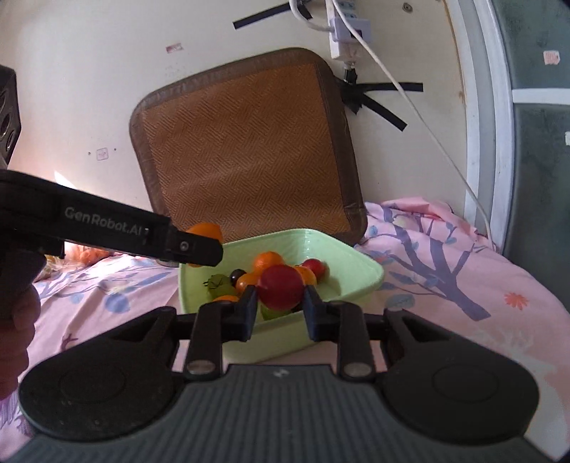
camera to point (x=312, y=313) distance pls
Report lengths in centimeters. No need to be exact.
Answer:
10
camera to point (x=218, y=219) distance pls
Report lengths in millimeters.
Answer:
470
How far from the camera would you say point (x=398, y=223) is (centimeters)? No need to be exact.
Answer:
41
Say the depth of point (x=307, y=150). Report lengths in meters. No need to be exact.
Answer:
0.42
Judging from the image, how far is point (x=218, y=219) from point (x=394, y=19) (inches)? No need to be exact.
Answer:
20
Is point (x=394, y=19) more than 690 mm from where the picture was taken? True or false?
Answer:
false
